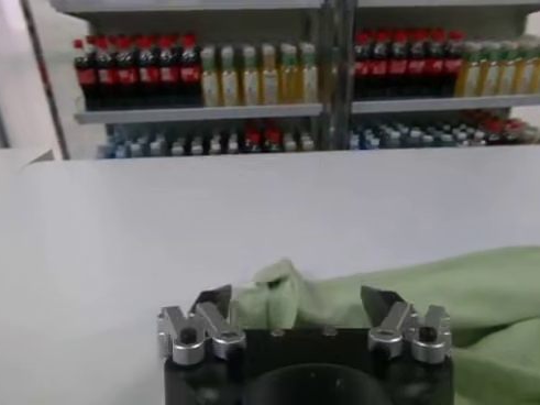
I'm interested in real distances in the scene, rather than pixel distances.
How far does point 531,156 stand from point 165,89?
114.5 cm

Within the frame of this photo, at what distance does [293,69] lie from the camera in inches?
52.29

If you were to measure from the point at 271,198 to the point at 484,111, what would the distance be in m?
1.556

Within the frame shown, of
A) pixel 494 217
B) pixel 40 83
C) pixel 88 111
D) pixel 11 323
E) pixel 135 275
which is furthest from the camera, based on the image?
pixel 40 83

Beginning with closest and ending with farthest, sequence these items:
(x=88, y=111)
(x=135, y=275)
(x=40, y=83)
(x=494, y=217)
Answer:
(x=135, y=275)
(x=494, y=217)
(x=88, y=111)
(x=40, y=83)

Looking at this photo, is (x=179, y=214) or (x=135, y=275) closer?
(x=135, y=275)

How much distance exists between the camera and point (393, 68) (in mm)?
1342

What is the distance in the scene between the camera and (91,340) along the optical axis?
246 mm

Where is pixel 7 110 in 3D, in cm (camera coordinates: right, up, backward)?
(-142.9, 49.8, -197.8)

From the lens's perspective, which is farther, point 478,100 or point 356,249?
point 478,100

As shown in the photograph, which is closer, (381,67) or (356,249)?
(356,249)

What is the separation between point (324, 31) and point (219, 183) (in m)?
0.989

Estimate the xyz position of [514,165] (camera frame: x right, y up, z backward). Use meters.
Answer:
(0.353, 0.053, -0.517)

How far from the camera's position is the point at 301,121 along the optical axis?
1.558m

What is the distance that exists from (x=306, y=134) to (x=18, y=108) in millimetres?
1613

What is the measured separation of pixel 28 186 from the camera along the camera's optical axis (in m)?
0.486

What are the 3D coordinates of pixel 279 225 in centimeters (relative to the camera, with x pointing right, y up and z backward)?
(1.1, -2.4, -38.2)

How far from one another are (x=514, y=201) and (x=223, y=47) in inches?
45.86

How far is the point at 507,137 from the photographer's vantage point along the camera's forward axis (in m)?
1.455

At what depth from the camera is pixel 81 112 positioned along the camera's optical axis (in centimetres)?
130.4

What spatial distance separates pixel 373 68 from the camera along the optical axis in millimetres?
1336

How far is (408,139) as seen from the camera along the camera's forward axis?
4.721ft

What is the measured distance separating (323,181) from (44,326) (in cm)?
34.5
